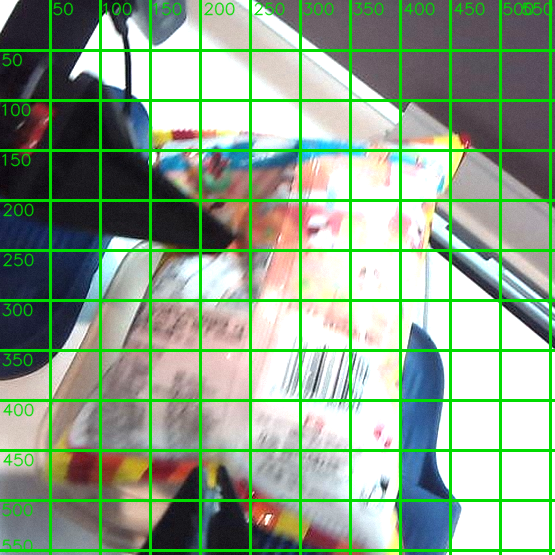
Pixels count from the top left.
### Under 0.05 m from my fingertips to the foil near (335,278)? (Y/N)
N

